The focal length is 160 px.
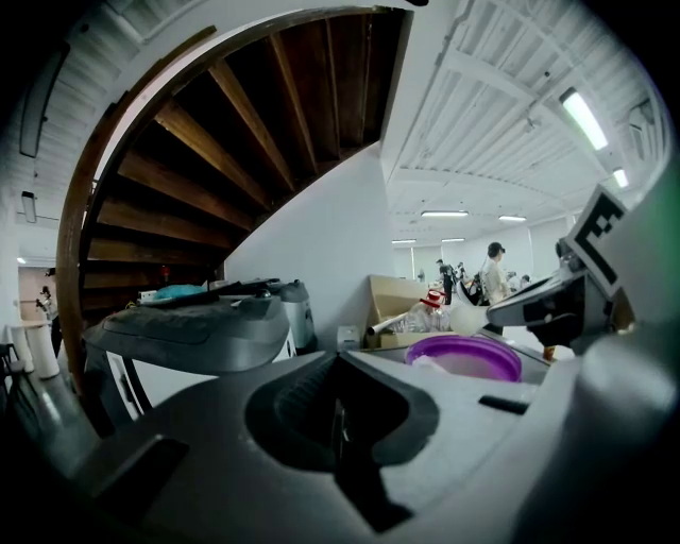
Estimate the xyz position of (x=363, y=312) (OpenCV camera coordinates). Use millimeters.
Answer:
(255, 382, 1449)

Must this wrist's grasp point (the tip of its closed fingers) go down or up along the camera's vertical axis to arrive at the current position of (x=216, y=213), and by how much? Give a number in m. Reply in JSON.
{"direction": "up", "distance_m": 0.466}

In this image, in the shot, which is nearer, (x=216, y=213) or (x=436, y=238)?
(x=216, y=213)

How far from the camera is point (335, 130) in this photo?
980 mm

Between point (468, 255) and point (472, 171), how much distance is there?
3.789 meters

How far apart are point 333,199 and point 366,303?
1021 millimetres

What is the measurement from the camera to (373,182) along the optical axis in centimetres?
144.5

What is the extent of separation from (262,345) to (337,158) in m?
1.612

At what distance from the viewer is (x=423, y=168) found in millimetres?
1976

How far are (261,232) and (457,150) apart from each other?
257.3cm

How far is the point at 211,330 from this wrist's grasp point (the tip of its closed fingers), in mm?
276

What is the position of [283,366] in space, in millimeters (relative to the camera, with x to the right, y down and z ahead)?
(-29, 52, 79)

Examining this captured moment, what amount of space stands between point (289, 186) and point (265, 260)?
71.3cm

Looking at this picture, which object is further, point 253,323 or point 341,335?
point 341,335

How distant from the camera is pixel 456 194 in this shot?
265.3 centimetres

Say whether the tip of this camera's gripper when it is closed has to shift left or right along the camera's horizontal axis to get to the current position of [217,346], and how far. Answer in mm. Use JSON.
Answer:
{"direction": "left", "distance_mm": 218}

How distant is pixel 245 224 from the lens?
4.293ft

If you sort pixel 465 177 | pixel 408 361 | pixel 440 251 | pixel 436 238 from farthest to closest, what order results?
pixel 440 251
pixel 436 238
pixel 465 177
pixel 408 361

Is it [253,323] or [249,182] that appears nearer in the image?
[253,323]

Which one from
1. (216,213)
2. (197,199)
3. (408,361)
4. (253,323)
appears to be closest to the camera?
(408,361)

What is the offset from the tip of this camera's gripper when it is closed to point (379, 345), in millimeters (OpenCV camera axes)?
(204, 308, 616)

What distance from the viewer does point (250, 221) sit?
1.368 metres

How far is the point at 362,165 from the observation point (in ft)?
4.689

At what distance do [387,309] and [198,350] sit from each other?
119.1 centimetres

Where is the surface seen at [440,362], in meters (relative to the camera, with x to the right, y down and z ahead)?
(0.179, 0.157, 0.226)

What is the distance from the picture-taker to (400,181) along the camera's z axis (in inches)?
79.46

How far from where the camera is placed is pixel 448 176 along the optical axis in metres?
2.007
